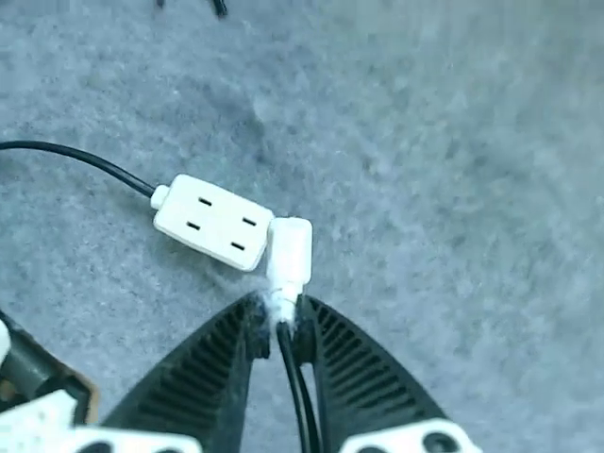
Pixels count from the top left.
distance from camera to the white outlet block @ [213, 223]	7.5 inches.
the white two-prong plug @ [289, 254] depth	5.1 inches.
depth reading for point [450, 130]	8.3 inches.
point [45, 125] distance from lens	8.6 inches.
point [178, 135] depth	8.5 inches.
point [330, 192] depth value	8.3 inches.
